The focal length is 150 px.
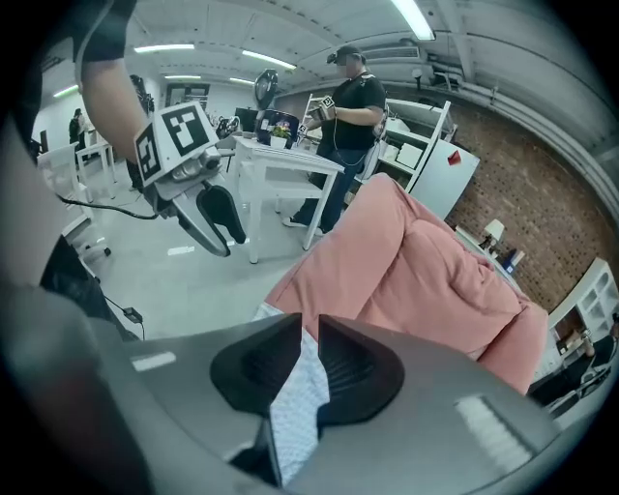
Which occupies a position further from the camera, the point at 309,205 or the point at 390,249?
the point at 309,205

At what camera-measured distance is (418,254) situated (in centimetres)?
24.6

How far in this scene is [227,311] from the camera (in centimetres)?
74.7

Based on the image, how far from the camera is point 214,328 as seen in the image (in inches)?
25.50

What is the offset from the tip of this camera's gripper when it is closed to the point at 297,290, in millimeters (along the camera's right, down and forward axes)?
(-17, 21, 107)

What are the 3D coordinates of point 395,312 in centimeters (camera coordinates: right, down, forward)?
(17.6, 15.3, 27.0)

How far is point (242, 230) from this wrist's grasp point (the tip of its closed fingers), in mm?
168

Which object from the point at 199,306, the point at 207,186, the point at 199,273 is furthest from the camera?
the point at 199,273

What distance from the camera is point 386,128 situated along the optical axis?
1.623 meters

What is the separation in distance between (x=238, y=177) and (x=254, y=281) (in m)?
0.970

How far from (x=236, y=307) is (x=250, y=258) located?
388mm

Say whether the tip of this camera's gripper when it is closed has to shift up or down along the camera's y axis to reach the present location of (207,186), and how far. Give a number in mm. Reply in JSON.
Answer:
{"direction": "up", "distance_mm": 133}

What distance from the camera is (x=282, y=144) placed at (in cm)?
73.8

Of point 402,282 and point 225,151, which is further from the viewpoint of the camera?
point 225,151

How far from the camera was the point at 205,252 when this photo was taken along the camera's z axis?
1003mm

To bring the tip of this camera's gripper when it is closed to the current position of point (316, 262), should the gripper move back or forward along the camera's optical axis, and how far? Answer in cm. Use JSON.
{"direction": "forward", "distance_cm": 11.9}

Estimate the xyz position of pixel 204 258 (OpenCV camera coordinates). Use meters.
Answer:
(-0.832, 0.129, 0.961)

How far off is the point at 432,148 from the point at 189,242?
2729 mm

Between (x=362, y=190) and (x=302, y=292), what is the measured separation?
21.4 centimetres

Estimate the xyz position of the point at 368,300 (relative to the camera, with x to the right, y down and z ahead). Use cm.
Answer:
(12.0, 12.8, 29.6)

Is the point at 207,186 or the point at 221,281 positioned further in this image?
the point at 221,281

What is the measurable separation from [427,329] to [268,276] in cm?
99.2

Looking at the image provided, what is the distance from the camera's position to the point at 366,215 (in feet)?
0.801

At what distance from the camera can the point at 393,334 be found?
0.215 ft

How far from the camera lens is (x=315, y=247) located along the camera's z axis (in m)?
0.240

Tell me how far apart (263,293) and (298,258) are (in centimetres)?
45.2

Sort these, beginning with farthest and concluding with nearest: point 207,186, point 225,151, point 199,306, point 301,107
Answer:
point 301,107
point 225,151
point 199,306
point 207,186
